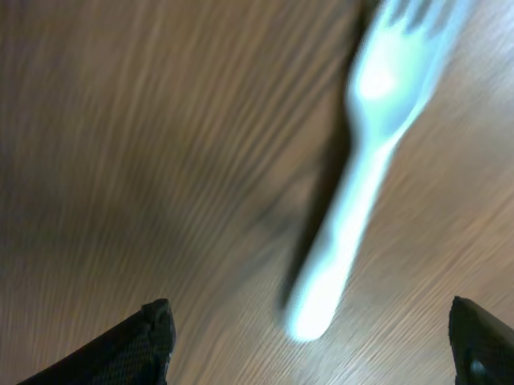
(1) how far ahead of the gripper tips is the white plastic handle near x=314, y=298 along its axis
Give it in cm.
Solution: 4.3
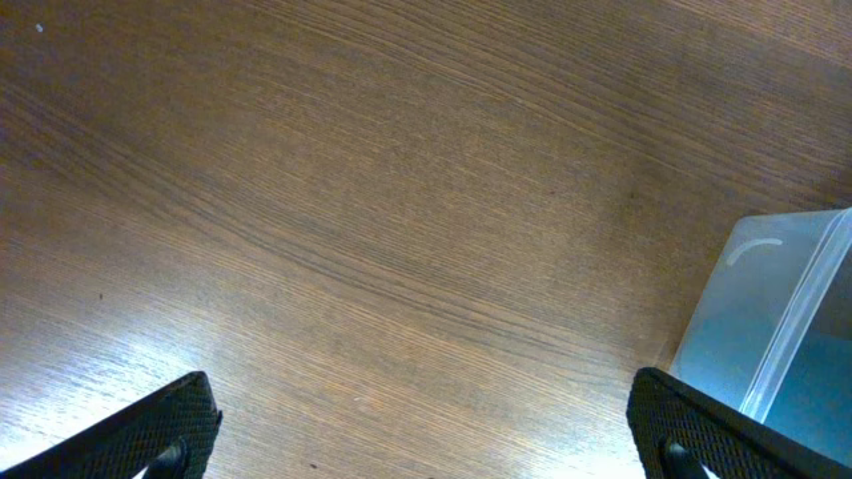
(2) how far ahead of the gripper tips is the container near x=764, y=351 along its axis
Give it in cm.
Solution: 9.3
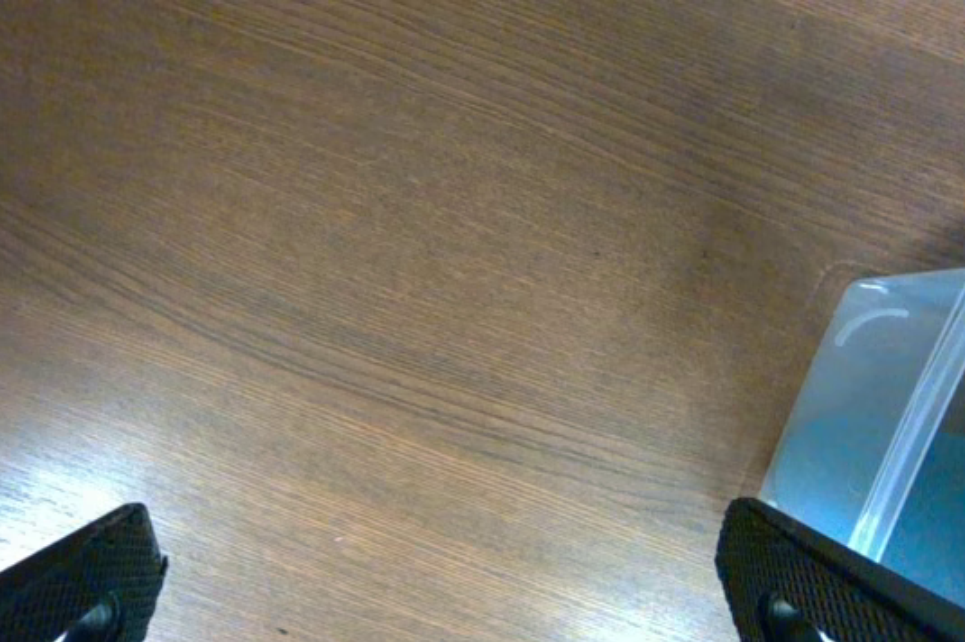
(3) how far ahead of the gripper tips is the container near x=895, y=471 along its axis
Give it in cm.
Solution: 8.7
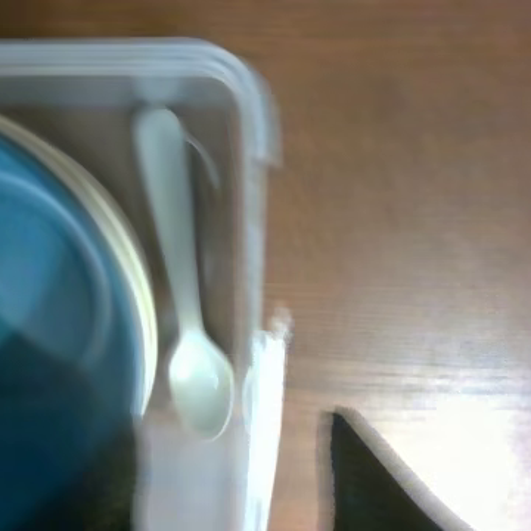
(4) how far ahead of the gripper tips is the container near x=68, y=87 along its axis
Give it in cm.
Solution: 16.0
